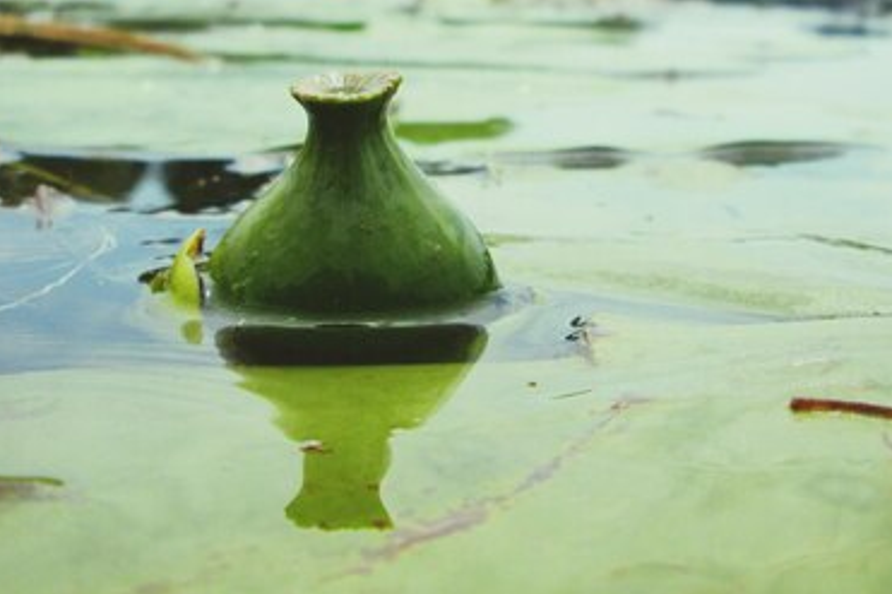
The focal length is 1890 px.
[INFO] object width the green pod-shaped object at pixel (352, 220): 1.2 inches
[INFO] the green pod-shaped object at pixel (352, 220) range from camera: 8.9 inches
